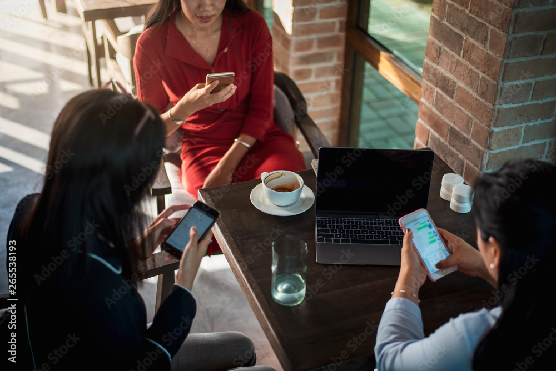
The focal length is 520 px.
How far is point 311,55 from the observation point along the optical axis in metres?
2.87

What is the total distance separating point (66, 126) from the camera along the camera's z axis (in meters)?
1.09

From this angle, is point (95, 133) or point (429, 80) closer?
point (95, 133)

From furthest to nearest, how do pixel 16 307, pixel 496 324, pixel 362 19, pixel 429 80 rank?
pixel 362 19 > pixel 429 80 > pixel 16 307 > pixel 496 324

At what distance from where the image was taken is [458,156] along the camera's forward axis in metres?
2.01

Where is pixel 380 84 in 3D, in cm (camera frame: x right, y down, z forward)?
(54, -53, 275)

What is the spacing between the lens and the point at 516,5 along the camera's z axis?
62.1 inches

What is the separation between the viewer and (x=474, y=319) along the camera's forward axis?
104 centimetres

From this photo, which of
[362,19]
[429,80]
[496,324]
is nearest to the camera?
[496,324]

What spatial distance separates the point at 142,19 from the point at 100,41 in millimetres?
439

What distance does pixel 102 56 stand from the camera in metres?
3.71

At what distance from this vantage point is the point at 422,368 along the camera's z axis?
41.4 inches

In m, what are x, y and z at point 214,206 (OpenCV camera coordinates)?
(-0.20, 0.07, 1.65)

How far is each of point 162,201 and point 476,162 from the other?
125 cm

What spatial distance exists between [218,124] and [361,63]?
39.8 inches

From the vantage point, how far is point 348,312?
128cm

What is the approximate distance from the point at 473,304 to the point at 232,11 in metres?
1.59

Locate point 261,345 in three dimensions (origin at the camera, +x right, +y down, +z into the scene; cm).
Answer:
(-7, 66, 212)

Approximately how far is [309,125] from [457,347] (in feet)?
4.66

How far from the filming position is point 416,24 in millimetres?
2426

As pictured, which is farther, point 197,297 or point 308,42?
point 308,42

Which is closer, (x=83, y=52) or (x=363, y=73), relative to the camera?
(x=363, y=73)

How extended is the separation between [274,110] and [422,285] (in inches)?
52.2
